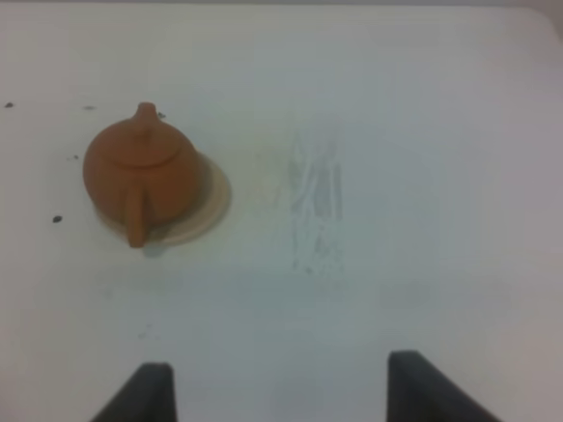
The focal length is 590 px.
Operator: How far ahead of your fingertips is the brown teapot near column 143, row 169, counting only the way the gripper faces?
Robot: About 303mm, forward only.
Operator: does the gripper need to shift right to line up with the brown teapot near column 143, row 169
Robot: no
